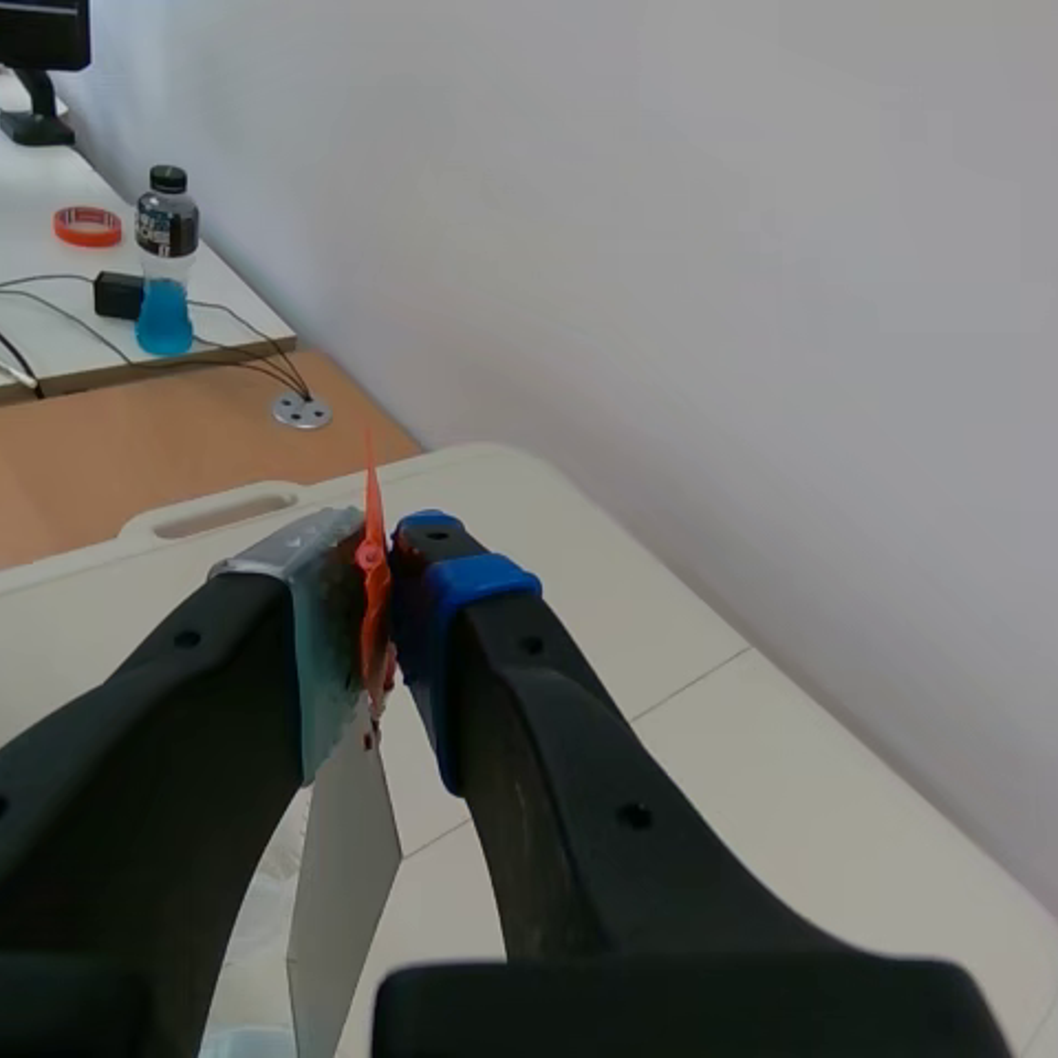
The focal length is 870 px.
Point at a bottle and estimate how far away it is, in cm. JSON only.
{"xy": [170, 219], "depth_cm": 97.3}
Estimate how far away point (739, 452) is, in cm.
74.3
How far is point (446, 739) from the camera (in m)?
0.11
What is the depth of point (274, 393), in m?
1.10
